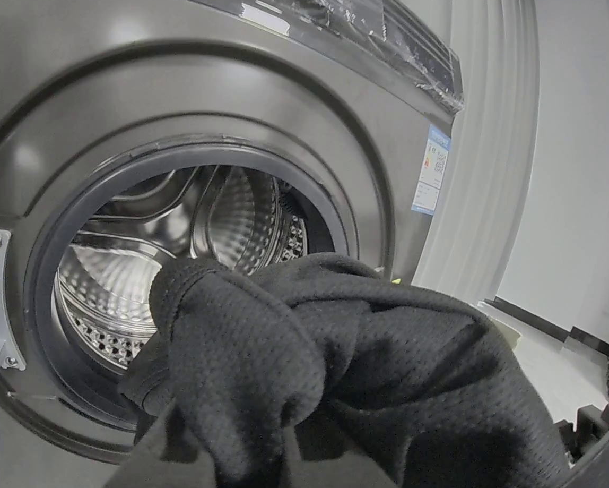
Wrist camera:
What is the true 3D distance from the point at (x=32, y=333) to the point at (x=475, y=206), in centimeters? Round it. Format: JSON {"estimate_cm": 171}
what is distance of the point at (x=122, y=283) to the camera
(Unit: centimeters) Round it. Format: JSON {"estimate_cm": 44}
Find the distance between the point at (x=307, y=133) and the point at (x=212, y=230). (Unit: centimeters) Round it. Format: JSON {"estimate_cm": 36}
